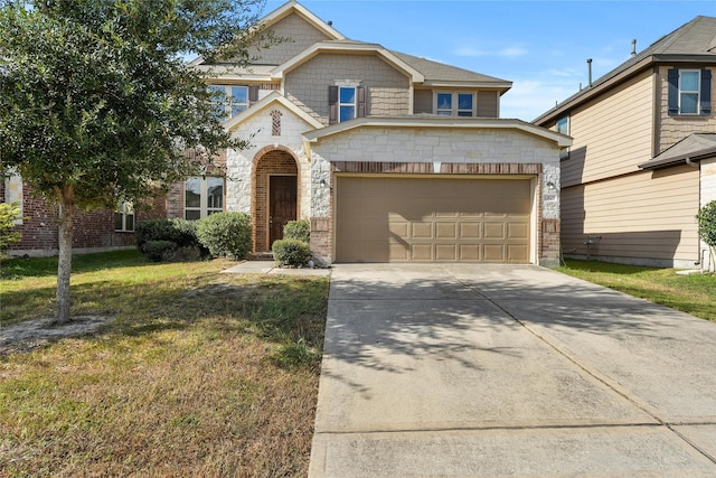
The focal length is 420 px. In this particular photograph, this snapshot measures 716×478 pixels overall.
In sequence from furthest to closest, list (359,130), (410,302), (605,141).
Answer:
1. (605,141)
2. (359,130)
3. (410,302)

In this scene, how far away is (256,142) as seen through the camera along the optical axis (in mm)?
14039

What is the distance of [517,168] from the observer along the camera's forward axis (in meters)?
11.4

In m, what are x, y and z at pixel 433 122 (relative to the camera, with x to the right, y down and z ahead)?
(2.00, -3.08, 11.24)

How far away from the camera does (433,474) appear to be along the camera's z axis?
261 cm

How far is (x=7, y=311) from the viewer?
6.48 m

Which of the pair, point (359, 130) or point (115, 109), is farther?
point (359, 130)

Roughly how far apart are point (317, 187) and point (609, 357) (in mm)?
8140

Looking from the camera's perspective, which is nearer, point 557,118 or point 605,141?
point 605,141

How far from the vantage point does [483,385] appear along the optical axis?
387 cm

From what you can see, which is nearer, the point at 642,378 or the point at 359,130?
the point at 642,378

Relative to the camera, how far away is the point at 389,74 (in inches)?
629

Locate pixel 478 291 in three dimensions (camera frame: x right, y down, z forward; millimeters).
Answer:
(2264, 990, 7984)

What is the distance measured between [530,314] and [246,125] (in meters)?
11.1

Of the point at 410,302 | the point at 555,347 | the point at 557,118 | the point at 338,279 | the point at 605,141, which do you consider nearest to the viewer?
the point at 555,347

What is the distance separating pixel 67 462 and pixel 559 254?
11573mm

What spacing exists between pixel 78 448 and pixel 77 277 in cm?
831

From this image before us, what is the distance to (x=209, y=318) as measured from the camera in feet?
19.4

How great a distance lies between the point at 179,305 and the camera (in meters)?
6.70

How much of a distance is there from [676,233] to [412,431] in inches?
516

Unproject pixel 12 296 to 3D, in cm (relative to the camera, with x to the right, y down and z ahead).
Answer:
(-622, 103, 764)

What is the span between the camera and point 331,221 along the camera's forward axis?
11.3 meters

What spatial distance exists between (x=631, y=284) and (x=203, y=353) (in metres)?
8.88
